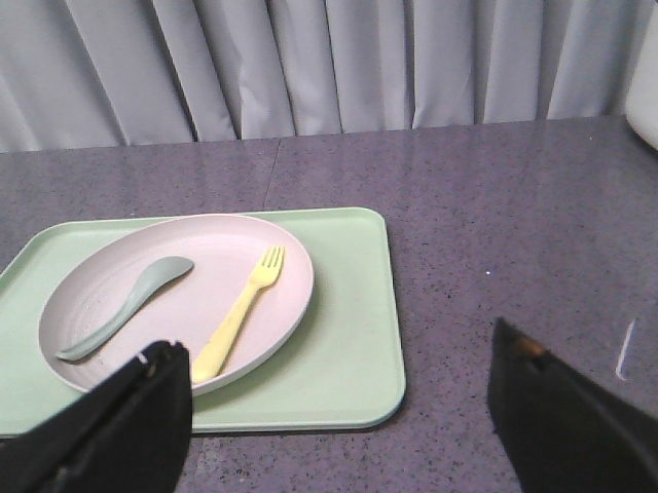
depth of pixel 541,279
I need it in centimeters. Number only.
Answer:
45.3
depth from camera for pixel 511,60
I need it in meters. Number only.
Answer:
0.686
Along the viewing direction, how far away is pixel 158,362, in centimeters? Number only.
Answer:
10.0
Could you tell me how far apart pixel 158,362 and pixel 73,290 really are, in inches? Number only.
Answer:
15.9
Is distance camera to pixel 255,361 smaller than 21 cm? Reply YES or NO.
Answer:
NO
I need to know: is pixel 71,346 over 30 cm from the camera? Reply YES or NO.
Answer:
YES
